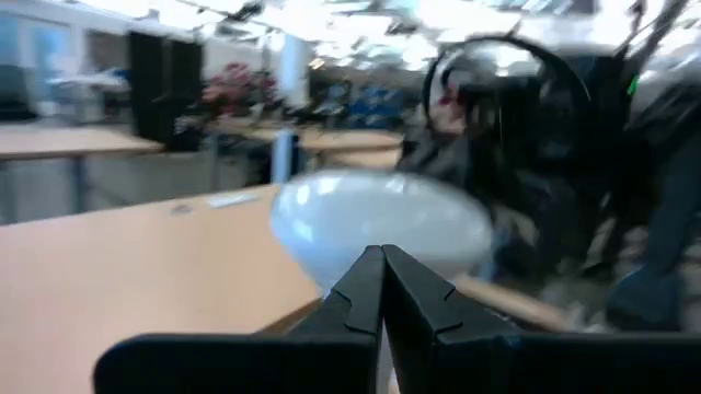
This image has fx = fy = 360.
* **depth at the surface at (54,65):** 11.6 ft
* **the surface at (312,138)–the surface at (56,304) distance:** 7.9 ft
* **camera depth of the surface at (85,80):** 11.9 ft
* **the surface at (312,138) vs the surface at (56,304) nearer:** the surface at (56,304)
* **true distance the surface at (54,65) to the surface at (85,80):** 0.9 ft
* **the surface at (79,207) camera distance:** 6.4 ft
